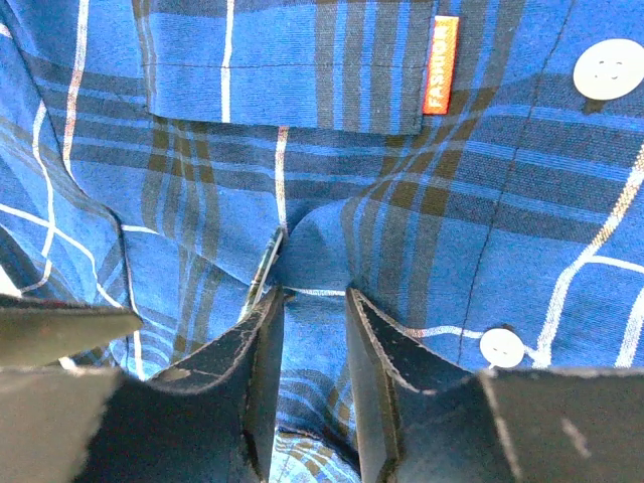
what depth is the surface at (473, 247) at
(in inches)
In this image, the depth of the surface at (473, 247) is roughly 5 in.
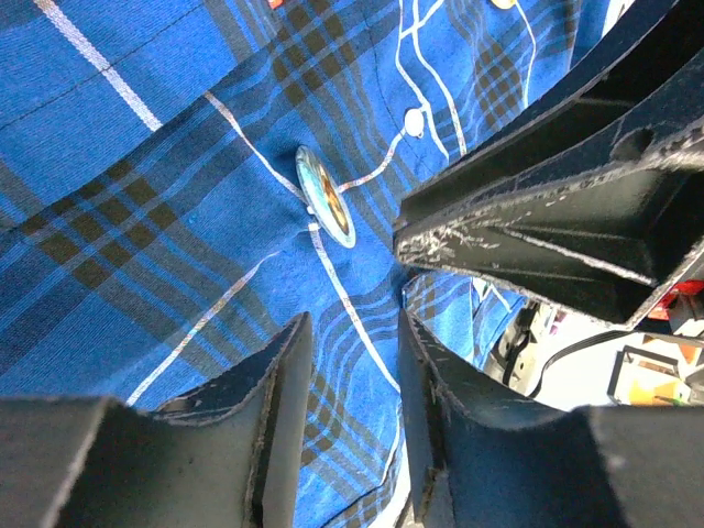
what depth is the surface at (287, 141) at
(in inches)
In this image, the depth of the surface at (287, 141) is roughly 7 in.
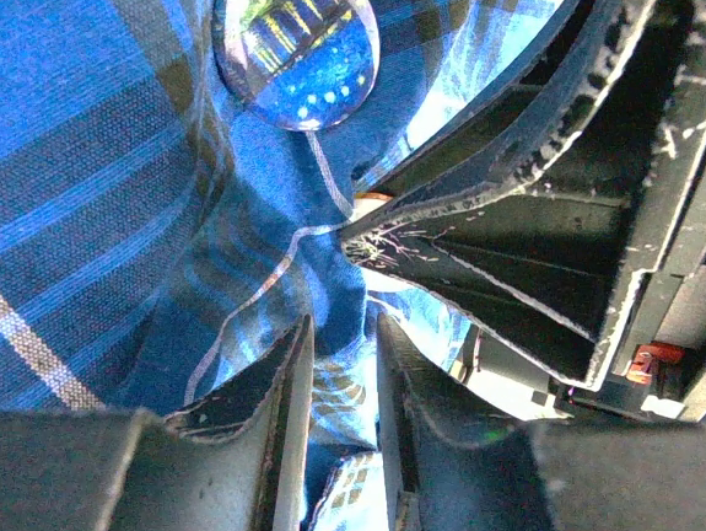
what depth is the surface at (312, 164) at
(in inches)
In this image, the depth of the surface at (312, 164) is roughly 5 in.
